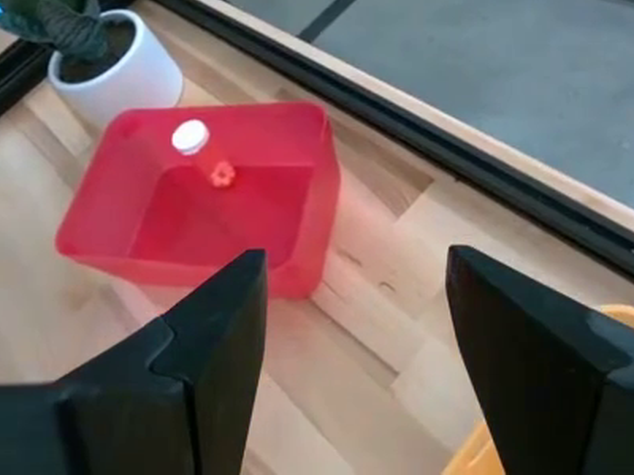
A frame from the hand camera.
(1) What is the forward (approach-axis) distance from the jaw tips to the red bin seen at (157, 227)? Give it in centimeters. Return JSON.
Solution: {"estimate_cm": 29.0}
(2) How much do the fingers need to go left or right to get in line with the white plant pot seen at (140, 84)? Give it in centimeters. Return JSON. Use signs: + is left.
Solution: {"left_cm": 16.9}
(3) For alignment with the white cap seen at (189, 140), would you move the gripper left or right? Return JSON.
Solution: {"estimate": "left"}
